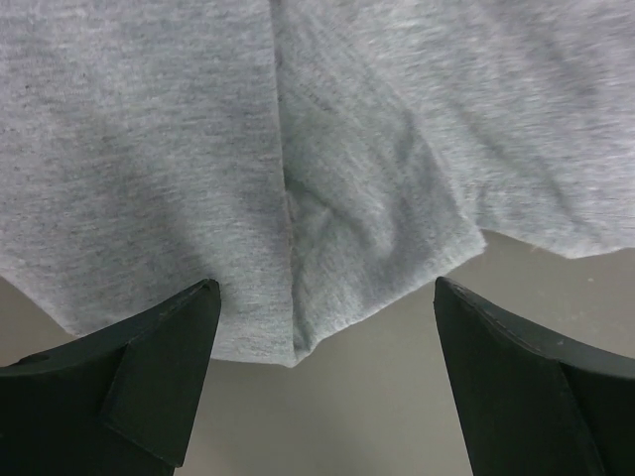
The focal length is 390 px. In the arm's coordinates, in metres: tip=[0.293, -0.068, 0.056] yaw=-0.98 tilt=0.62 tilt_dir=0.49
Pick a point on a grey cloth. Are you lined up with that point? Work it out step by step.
Grey cloth: at (316, 156)
Spot straight below the gripper: (320, 258)
Offset right in the image: about -0.003 m
Offset up in the image: about 0.049 m
Image right, in the arm's axes = (cos(yaw), sin(yaw)) = (cos(-0.98), sin(-0.98)) = (0.557, -0.830)
Image up, in the arm's axes = (-sin(yaw), cos(yaw)) = (0.830, 0.557)
Move = offset right * image right + offset up * image up = -0.003 * (0.557, -0.830) + 0.049 * (0.830, 0.557) = (0.039, 0.030) m
Target = tip + move = (0.293, -0.068) + (0.039, 0.030) = (0.332, -0.038) m
Distance to move = sqrt(0.039^2 + 0.030^2) = 0.049 m
Lined up (within 0.02 m)? 0.049 >= 0.02, so no
